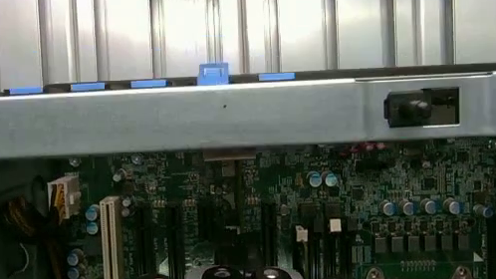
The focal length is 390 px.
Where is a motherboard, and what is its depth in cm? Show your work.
Position in the image: (393, 215)
Endpoints: (67, 240), (486, 232)
Size in the image = sqrt((486 - 67)^2 + (240 - 232)^2) = 419 px
True size ≈ 27.2 cm
Distance from the camera = focal length * true size / size in the image = 390 * 27.2 / 419 = 25.3 cm
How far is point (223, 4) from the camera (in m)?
0.27
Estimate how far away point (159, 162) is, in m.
0.26
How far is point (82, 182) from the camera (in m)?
0.26
